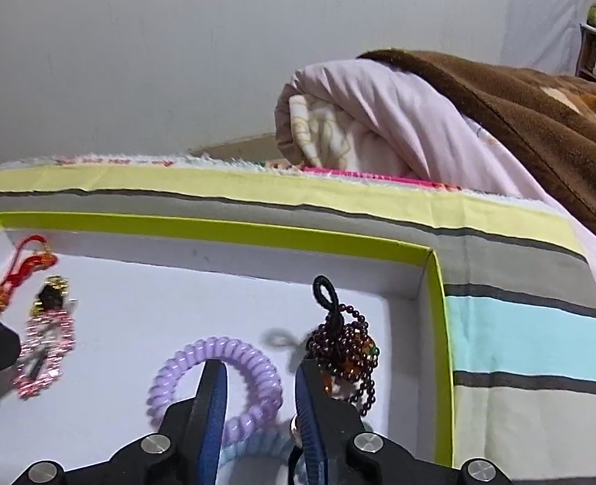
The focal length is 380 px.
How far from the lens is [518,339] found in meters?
0.16

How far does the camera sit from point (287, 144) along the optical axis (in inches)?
24.07

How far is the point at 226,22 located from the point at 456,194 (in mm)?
1009

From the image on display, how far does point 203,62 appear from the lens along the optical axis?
1036 millimetres

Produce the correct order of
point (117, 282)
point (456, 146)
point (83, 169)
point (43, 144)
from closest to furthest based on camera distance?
point (117, 282) < point (83, 169) < point (456, 146) < point (43, 144)

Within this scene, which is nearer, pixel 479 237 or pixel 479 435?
pixel 479 435

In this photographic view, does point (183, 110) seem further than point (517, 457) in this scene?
Yes

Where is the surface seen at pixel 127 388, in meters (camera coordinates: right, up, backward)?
(-0.075, -0.064, -0.145)

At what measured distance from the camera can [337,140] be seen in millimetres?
477

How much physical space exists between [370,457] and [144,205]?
9.03 inches

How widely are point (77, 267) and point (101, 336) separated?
6.2 cm

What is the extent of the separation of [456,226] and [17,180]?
0.39 m

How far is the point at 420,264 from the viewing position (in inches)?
6.72

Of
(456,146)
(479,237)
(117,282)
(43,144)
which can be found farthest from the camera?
(43,144)

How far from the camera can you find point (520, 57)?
4.521 ft

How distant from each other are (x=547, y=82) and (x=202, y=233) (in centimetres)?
69.2

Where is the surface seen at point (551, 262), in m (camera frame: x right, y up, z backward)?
(0.165, -0.008, -0.203)

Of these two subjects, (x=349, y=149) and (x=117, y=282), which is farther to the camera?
(x=349, y=149)

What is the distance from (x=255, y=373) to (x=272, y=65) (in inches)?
45.52

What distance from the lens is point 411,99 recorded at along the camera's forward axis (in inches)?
16.26

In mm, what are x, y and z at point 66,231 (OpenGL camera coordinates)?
(-142, 10, -200)

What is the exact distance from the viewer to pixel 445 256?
207 millimetres

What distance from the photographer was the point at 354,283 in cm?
18.6
